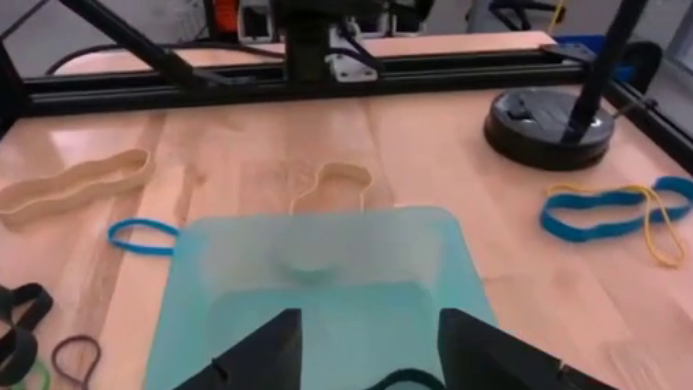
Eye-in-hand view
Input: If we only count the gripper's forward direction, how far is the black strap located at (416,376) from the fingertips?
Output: 14.1 centimetres
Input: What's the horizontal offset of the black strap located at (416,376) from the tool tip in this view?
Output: right 4.6 centimetres
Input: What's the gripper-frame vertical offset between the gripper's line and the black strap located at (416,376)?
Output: down 11.9 centimetres
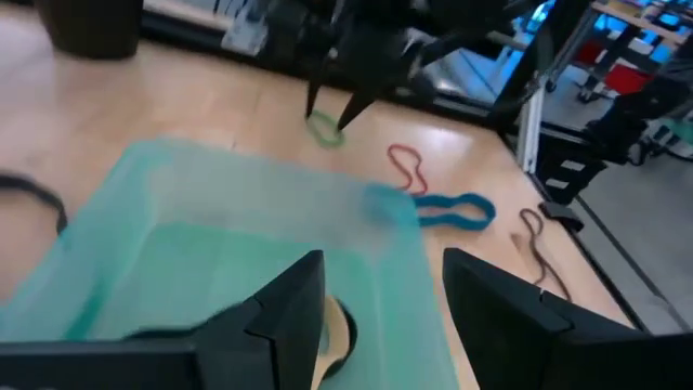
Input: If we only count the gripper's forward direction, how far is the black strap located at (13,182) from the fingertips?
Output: 12.7 centimetres
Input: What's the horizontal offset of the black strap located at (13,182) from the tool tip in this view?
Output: left 23.8 centimetres
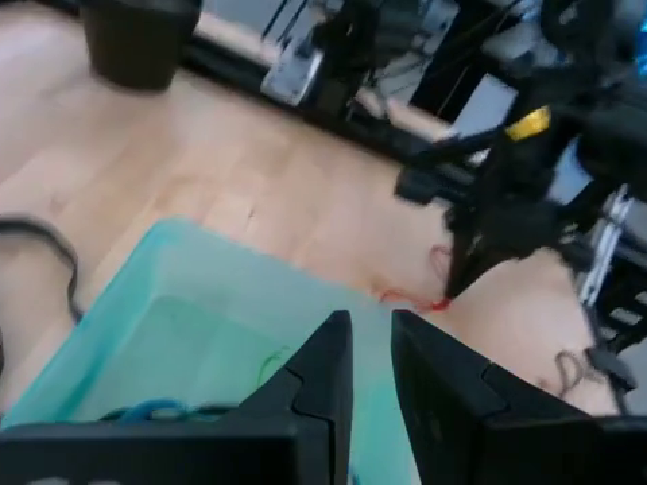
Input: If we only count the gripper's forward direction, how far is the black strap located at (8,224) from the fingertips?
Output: 18.4 centimetres
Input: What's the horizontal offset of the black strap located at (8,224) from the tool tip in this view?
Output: left 22.8 centimetres
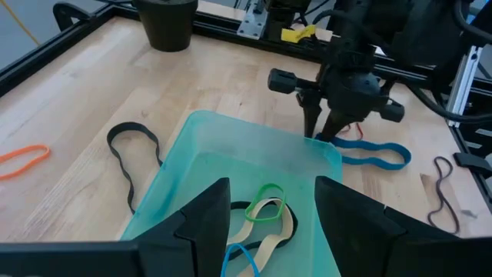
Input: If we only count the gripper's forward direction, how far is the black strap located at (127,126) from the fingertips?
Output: 23.5 centimetres
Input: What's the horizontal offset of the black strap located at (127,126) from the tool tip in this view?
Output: left 18.0 centimetres
